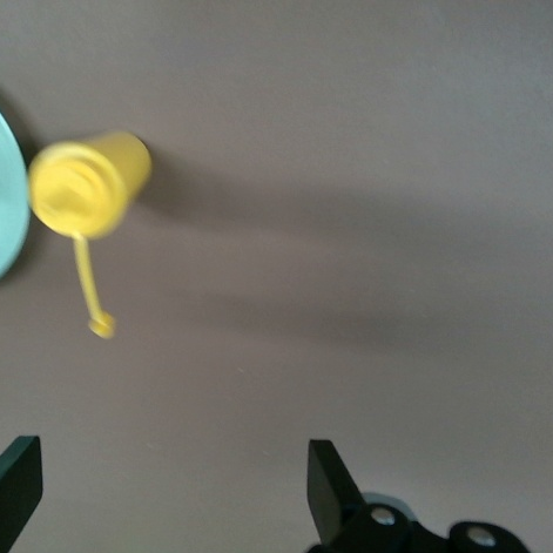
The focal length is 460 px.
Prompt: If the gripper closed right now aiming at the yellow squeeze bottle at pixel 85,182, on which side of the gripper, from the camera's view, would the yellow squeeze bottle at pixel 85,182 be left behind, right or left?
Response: Left

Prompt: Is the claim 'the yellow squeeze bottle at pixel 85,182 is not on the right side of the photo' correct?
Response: Yes

